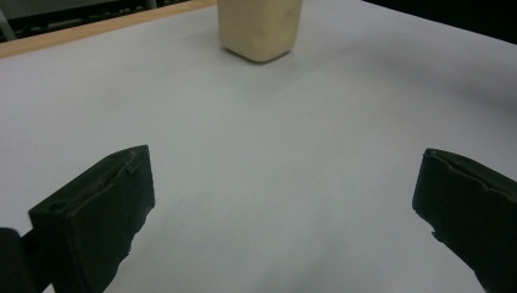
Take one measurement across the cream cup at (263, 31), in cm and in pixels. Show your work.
Physical size ≈ 9.7 cm
Opposite edges: (218, 31), (296, 31)
Apparent size = 296 − 218 = 78 px
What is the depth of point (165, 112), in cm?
24.8
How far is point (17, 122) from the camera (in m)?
0.224
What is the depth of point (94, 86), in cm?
27.0
